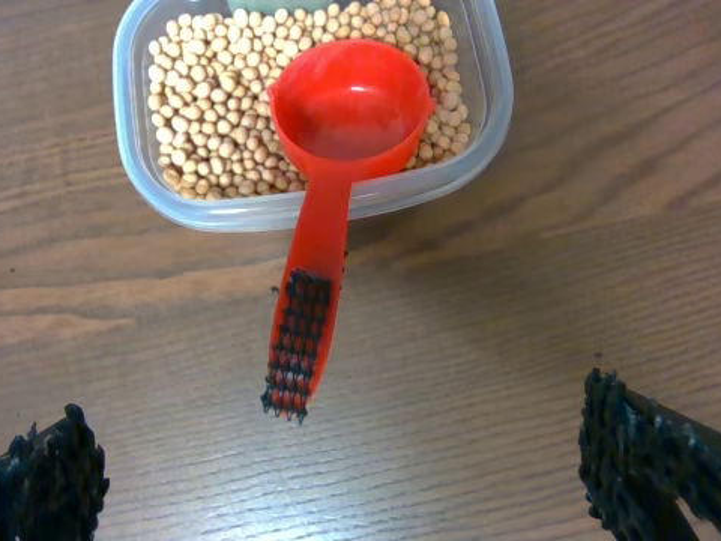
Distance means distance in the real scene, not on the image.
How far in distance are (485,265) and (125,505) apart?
220mm

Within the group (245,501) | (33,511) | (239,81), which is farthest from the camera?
(245,501)

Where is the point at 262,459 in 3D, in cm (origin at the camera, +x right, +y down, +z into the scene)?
(-4.9, 9.4, 24.1)

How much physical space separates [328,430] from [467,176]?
0.140 meters

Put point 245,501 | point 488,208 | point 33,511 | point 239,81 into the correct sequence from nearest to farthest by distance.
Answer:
1. point 33,511
2. point 239,81
3. point 245,501
4. point 488,208

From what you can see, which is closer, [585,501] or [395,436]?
[585,501]

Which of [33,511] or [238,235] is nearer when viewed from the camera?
[33,511]

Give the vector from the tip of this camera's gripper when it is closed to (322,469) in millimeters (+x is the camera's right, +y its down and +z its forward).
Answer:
(-12, 64, 146)

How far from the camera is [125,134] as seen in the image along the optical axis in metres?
0.190

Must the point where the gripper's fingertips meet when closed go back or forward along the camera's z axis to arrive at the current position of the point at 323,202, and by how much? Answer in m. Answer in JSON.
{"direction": "forward", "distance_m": 0.085}

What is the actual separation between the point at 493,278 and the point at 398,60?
0.386 ft

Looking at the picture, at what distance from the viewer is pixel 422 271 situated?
0.258 metres

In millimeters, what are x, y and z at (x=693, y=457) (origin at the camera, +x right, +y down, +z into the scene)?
(44, 25, 68)

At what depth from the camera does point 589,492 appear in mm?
87

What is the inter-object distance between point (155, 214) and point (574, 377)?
0.770 feet

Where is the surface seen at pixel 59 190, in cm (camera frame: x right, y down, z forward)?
(-17.0, -4.6, 26.2)

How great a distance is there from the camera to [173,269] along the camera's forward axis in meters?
0.256

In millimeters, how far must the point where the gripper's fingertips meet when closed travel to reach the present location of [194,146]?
156

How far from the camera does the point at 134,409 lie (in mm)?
244

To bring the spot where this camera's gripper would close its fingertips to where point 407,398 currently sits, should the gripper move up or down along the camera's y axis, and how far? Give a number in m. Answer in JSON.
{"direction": "down", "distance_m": 0.030}

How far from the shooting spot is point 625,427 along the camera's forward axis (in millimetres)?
80

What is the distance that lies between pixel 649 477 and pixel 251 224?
152 mm

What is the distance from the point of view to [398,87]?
212 millimetres

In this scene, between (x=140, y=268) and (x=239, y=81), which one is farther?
(x=140, y=268)

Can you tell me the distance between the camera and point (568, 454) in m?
0.244

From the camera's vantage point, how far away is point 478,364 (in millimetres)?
250

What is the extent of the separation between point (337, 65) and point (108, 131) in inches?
5.71
